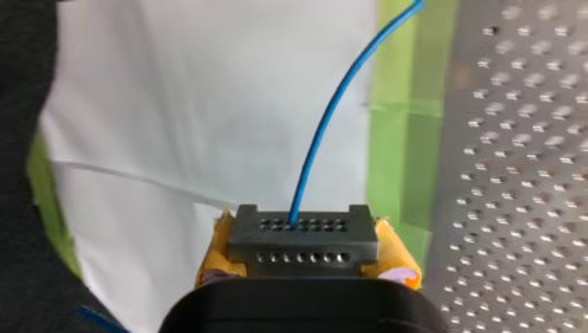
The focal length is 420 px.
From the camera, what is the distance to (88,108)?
1.425 feet

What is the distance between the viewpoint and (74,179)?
1.588 feet

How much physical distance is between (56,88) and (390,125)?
34.9cm

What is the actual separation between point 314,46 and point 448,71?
0.098 m

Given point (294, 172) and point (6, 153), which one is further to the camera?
point (6, 153)

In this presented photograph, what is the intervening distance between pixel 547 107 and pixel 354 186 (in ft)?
0.475

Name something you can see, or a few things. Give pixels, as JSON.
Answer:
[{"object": "connector", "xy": [304, 232]}]

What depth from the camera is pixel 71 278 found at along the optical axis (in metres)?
0.549

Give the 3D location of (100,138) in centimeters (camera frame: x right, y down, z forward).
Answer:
(-20.7, -4.3, 44.5)

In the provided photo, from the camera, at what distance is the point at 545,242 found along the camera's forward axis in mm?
302

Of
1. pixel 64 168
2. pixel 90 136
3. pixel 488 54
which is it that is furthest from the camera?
pixel 64 168

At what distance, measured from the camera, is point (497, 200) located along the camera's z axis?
30.3 cm

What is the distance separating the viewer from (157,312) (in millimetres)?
545

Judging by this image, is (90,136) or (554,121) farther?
(90,136)

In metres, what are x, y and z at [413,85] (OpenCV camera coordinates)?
(0.083, -0.065, 0.294)

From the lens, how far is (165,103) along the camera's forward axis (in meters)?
0.393

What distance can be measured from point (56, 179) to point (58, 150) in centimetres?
4.1

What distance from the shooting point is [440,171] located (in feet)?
1.018
